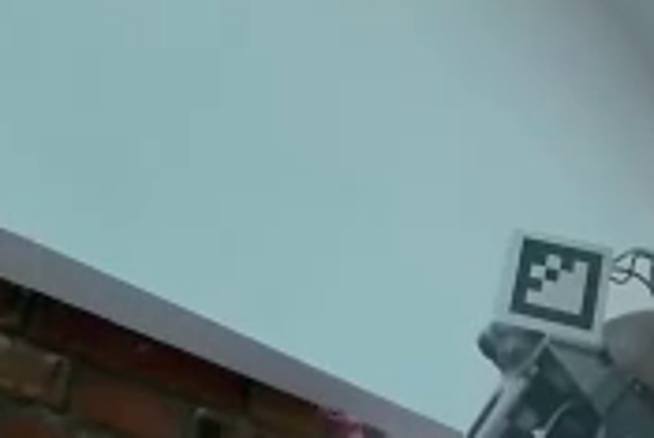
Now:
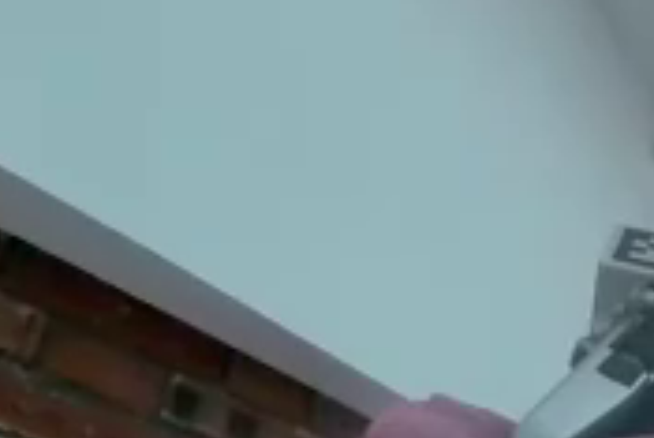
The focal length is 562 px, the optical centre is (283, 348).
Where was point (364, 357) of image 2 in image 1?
[377, 379]
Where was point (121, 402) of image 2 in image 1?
[147, 437]
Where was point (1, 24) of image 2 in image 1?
[4, 97]
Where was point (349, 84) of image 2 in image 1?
[345, 112]
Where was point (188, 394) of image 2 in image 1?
[212, 426]
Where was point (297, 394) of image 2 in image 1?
[316, 418]
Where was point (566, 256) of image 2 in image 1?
hidden
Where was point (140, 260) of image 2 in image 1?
[152, 306]
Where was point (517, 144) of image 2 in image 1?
[522, 149]
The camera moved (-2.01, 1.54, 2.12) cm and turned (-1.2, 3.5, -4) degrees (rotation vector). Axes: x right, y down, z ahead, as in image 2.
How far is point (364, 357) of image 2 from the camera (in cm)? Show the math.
Match in image 1: (377, 379)
Lens distortion: small
Corrected for the turn = (377, 379) rotated by (1.2, -3.5, 4) degrees = (340, 372)
Shift in x = 340 - 364 = -24 px
Pixels from centre = 340 - 283 = 57 px
Depth = (focal length * move right - pixels from centre * move ahead) / shift = (562 * (-2.01) - 57 * 2.12) / (-24) = (-1129.62 - 120.84) / (-24) = -1250.46 / (-24) = 52.1 cm
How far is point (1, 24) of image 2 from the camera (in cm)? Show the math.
Match in image 1: (4, 97)
Lens distortion: too large to triangulate
Depth: about 32.9 cm
